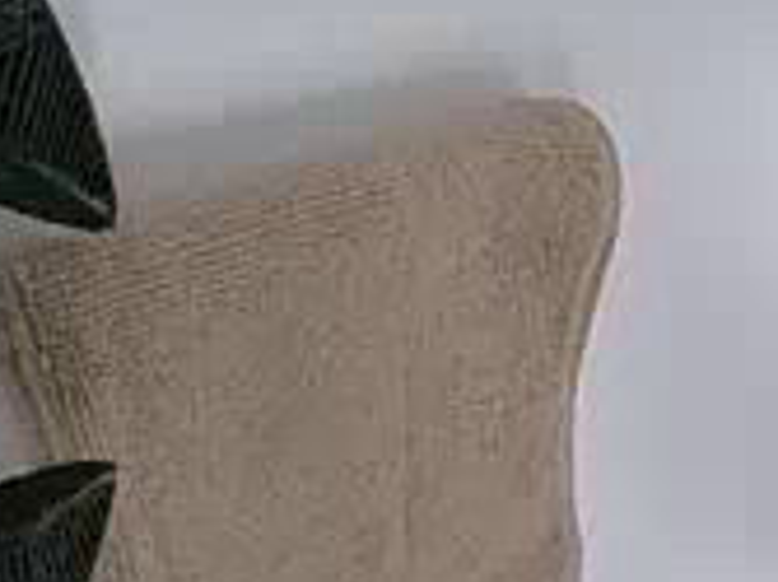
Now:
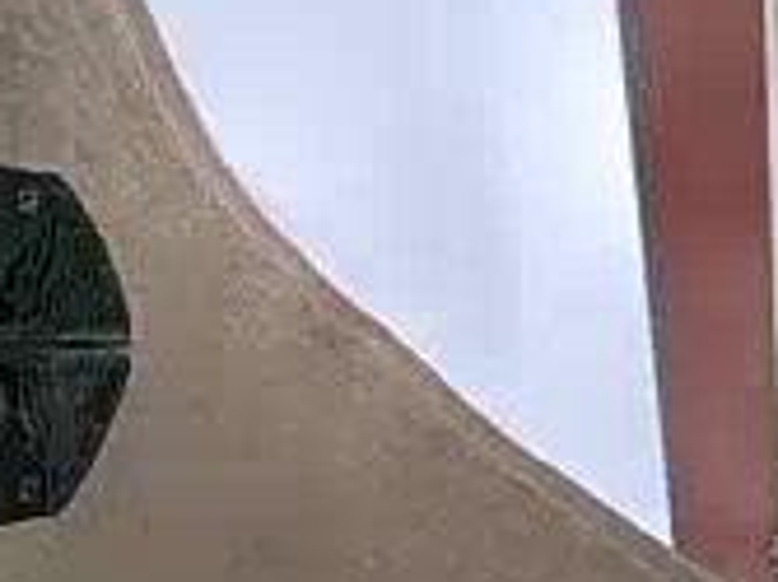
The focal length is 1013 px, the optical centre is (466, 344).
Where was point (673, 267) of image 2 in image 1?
out of view
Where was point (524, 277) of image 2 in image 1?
[757, 293]
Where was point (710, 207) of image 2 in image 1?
out of view
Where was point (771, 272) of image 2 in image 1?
out of view
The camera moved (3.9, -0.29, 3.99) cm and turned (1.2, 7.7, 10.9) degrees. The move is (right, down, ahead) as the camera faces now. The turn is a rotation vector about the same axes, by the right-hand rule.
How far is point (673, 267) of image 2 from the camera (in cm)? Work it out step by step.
Match in image 1: out of view, so can't triangulate
Estimated depth ≈ 266.6 cm
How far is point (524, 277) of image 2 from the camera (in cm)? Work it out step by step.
Match in image 1: (757, 293)
Lens distortion: small
With the camera's turn undone = (757, 293) rotated by (-1.2, -7.7, -10.9) degrees = (602, 275)
Disparity in x = 602 - 524 = 78 px
Pixels from centre = 602 - 466 = 136 px
Depth = (focal length * move right - pixels from centre * move ahead) / disparity = (1013 * 3.9 - 136 * 3.99) / 78 = (3950.7 - 542.64) / 78 = 3408.06 / 78 = 43.7 cm
